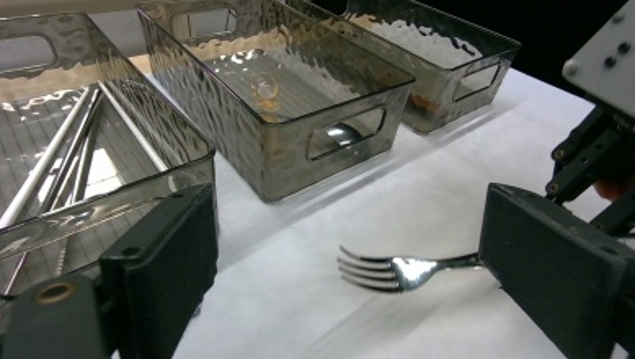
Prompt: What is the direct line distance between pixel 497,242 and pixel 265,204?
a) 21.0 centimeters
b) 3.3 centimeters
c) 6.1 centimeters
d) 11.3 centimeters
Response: a

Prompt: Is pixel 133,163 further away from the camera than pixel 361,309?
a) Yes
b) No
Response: a

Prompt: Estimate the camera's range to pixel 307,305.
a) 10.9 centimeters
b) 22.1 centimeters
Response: b

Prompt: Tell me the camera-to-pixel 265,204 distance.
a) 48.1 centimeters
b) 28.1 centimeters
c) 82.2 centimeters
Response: b

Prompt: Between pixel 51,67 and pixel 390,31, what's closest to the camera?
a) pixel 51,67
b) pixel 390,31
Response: a

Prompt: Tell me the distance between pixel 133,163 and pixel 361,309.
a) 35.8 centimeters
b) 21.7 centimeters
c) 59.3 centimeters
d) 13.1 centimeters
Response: b

